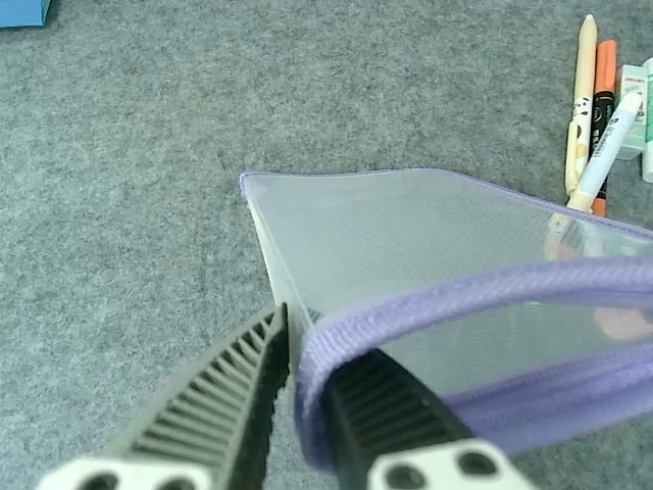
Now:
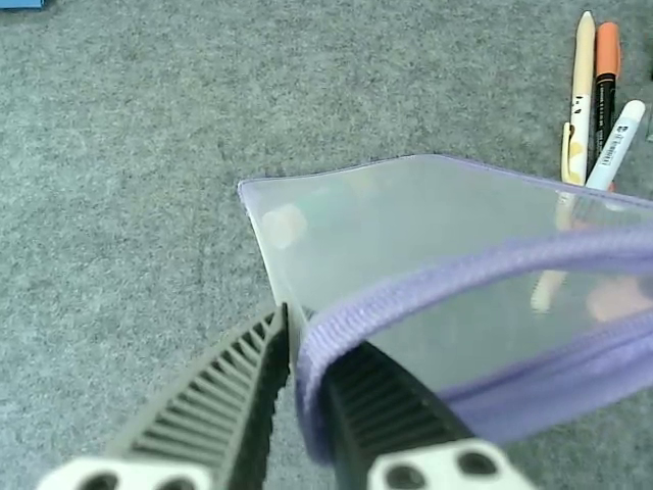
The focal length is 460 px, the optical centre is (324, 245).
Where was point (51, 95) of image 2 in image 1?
[54, 110]
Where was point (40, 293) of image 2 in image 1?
[45, 304]
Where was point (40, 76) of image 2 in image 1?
[42, 91]
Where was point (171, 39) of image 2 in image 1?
[170, 52]
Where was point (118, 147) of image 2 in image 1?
[120, 159]
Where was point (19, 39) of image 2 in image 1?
[22, 56]
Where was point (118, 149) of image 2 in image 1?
[120, 161]
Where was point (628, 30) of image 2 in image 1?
[620, 30]
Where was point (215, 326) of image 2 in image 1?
[219, 333]
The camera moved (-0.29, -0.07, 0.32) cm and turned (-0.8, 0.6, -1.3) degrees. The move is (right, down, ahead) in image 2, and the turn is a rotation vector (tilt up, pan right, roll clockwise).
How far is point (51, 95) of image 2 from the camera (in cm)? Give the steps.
Match in image 1: (54, 110)
Lens distortion: small
With the camera's turn undone = (54, 110) rotated by (0.8, -0.6, 1.3) degrees = (50, 96)
Shift in x = 50 - 51 = -1 px, too small to triangulate
Depth by eye ≈ 33.1 cm
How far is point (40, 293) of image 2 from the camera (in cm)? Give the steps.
Match in image 1: (45, 304)
Lens distortion: small
With the camera's turn undone = (45, 304) rotated by (0.8, -0.6, 1.3) degrees = (38, 291)
Shift in x = 38 - 40 = -2 px, too small to triangulate
Depth by eye ≈ 29.3 cm
